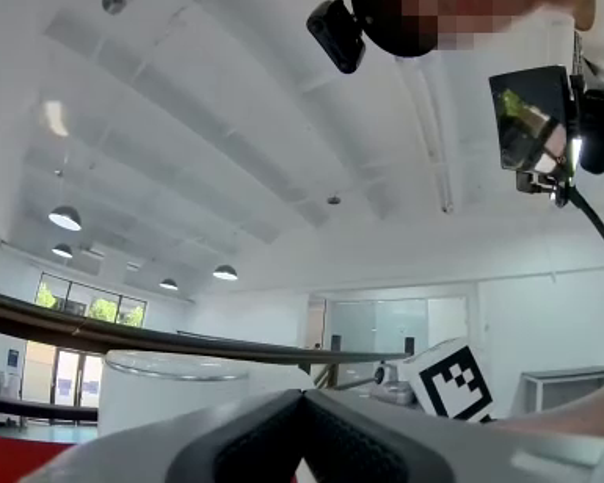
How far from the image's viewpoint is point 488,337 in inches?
147.44

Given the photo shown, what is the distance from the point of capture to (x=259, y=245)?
21.039ft

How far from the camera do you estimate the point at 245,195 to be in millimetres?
4769

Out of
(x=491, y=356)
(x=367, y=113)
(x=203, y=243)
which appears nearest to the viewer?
(x=367, y=113)

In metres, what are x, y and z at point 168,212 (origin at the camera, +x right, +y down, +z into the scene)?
(-3.151, -0.740, 5.140)

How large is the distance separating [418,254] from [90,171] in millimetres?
6717

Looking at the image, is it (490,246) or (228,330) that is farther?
(228,330)

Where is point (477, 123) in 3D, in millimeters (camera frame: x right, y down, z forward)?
(2185, -1526, 2448)

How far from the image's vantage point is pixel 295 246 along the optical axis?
18.862 feet

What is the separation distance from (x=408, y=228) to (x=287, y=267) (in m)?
2.89

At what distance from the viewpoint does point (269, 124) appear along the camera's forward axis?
10.592ft

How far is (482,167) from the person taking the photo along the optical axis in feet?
9.99

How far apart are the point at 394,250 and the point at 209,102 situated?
4.04 m

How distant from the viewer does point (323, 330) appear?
5.91 metres

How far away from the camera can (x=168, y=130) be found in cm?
330.3

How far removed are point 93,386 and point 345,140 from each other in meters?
9.07

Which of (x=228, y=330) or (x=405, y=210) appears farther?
(x=228, y=330)

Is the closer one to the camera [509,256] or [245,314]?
[509,256]

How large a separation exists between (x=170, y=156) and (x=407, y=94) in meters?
3.78

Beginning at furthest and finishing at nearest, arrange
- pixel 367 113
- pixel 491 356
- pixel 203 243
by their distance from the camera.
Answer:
pixel 203 243 → pixel 491 356 → pixel 367 113

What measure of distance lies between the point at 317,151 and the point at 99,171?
4305 mm

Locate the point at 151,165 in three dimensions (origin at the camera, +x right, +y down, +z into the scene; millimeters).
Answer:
(-2827, -1501, 3944)

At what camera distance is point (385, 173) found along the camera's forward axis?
3.77m
